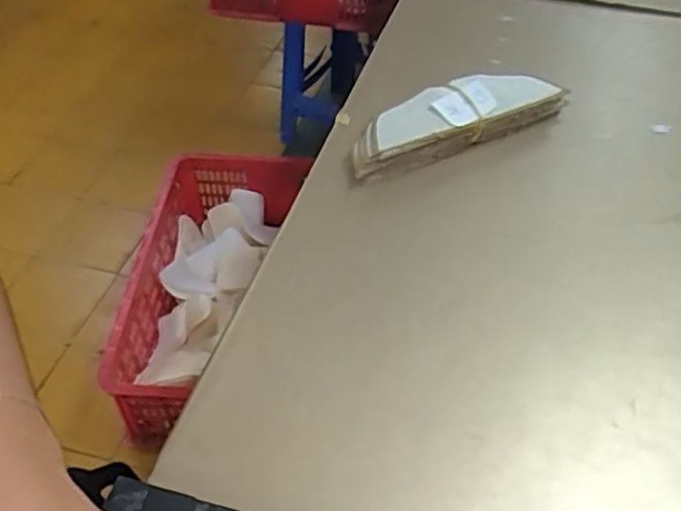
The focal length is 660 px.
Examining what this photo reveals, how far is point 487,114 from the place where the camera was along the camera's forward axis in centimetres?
53.5

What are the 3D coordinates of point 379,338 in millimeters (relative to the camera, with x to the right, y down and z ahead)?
(25, 53, 418)

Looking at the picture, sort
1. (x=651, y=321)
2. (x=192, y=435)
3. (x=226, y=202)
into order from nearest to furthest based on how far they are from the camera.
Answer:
(x=192, y=435)
(x=651, y=321)
(x=226, y=202)

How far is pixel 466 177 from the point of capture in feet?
1.738

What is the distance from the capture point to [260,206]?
1452 mm

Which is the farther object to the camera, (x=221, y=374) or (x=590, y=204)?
(x=590, y=204)

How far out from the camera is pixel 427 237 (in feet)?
1.581

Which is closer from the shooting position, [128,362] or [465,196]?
[465,196]

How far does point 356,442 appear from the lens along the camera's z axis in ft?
1.198

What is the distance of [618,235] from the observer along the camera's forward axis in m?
0.478

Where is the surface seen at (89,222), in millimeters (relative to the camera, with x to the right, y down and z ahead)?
(-575, -73, 1541)

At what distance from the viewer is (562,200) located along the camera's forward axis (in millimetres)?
512

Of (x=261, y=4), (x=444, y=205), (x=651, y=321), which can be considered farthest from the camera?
(x=261, y=4)

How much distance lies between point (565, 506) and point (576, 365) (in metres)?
0.095

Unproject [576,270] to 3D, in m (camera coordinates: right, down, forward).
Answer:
(0.163, 0.010, 0.456)

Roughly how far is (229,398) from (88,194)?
1.374m

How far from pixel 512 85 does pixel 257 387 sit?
0.343 metres

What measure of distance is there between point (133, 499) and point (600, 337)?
0.946 feet

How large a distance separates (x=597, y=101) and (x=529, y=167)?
114mm

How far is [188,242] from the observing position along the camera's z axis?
138.1 cm

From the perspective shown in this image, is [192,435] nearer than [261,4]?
Yes

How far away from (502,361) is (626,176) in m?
0.219

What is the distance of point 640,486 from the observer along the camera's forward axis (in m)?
0.343
